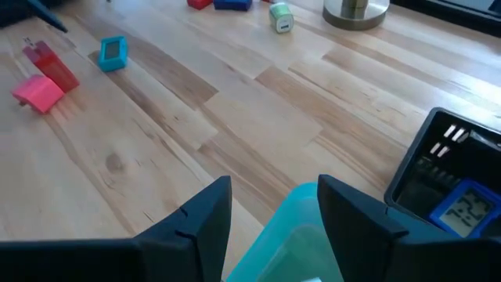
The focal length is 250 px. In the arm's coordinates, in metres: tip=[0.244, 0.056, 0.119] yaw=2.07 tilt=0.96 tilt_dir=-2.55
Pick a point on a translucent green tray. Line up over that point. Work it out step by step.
Translucent green tray: at (297, 234)
Spot straight below the gripper: (288, 247)
Error right in the image ≈ 0.009 m
Error up in the image ≈ 0.011 m
Image right, in the arm's axes = (cos(yaw), sin(yaw)) = (cos(2.07), sin(2.07)) = (-0.479, 0.878)
Image up, in the arm's axes = (-sin(yaw), cos(yaw)) = (-0.878, -0.479)
Move = error right × image right + error up × image up = 0.009 × (-0.479, 0.878) + 0.011 × (-0.878, -0.479) = (-0.014, 0.003) m
Goal = tip + move = (0.244, 0.056) + (-0.014, 0.003) = (0.230, 0.059) m
Length of the move = √((-0.014)² + 0.003²) = 0.014 m
Lined up to begin with (within 0.02 m)? 0.014 < 0.02, so yes
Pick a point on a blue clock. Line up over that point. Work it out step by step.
Blue clock: at (462, 211)
Spot straight below the gripper: (288, 247)
Error right in the image ≈ 0.147 m
Error up in the image ≈ 0.023 m
Image right, in the arm's axes = (cos(yaw), sin(yaw)) = (cos(2.07), sin(2.07)) = (-0.479, 0.878)
Image up, in the arm's axes = (-sin(yaw), cos(yaw)) = (-0.878, -0.479)
Move = error right × image right + error up × image up = 0.147 × (-0.479, 0.878) + 0.023 × (-0.878, -0.479) = (-0.091, 0.118) m
Goal = tip + move = (0.244, 0.056) + (-0.091, 0.118) = (0.153, 0.174) m
Length of the move = √((-0.091)² + 0.118²) = 0.149 m
Lined up to begin with (within 0.02 m)? 0.149 ≥ 0.02, so no
